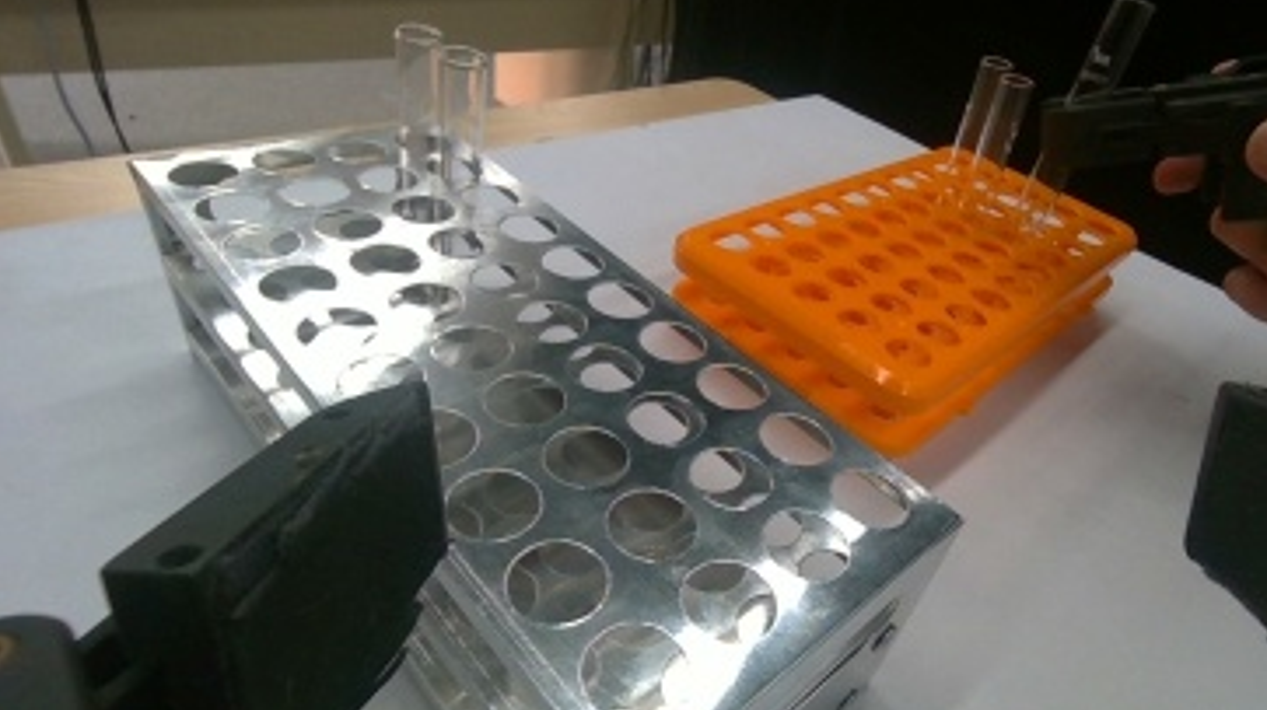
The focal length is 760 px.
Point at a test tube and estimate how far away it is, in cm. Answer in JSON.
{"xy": [418, 36], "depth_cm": 25.1}
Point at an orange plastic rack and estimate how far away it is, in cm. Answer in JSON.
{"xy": [887, 281], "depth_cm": 31.3}
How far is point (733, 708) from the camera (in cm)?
13.2
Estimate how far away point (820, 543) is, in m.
0.164
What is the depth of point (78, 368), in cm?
25.9
